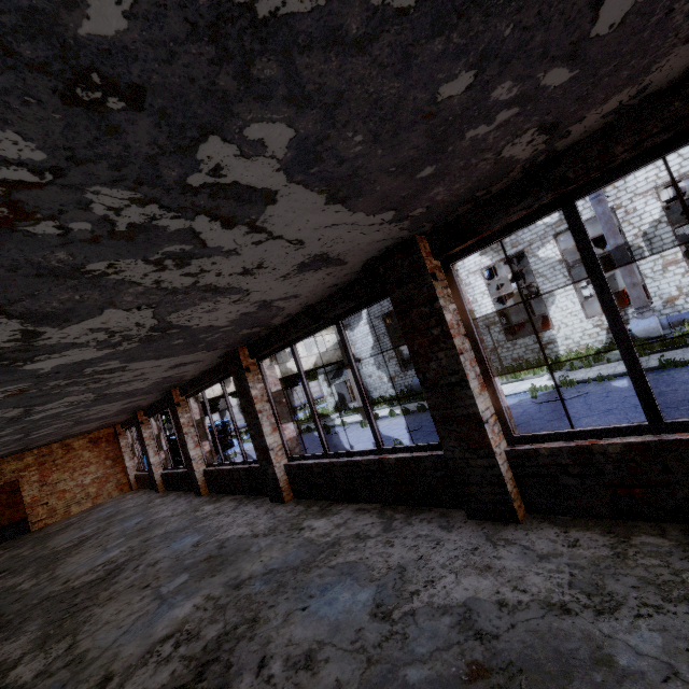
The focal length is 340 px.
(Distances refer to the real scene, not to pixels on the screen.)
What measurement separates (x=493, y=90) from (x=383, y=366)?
28372 millimetres

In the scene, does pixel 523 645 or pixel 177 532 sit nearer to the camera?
pixel 523 645

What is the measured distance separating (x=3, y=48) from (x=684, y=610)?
406 centimetres

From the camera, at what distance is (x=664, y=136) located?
8.18 ft

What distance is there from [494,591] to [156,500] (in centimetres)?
1220

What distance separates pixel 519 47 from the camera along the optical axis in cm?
162

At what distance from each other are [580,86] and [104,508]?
58.3 ft

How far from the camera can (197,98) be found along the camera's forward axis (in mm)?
1334

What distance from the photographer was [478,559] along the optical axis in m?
3.19

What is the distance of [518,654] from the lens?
7.13 ft

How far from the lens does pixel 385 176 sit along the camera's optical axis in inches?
92.7

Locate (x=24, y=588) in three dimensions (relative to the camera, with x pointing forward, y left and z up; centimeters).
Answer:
(690, 642, -489)

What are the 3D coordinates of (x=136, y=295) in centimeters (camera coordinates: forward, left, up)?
(292, 176, 41)

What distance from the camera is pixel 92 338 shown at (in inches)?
142

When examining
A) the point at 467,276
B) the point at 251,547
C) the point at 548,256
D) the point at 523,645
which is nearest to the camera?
the point at 523,645

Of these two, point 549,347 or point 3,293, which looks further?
point 549,347

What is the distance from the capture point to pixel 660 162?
1619 cm

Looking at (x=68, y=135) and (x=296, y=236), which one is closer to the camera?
(x=68, y=135)

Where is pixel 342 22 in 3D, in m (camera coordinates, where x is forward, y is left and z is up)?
(1.23, 0.01, 1.15)

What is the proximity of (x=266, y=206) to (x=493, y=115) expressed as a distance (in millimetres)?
1496

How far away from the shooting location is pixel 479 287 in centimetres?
2305

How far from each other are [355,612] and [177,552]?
442 cm

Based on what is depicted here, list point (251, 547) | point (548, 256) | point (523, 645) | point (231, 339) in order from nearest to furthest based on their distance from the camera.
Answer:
point (523, 645) → point (251, 547) → point (231, 339) → point (548, 256)
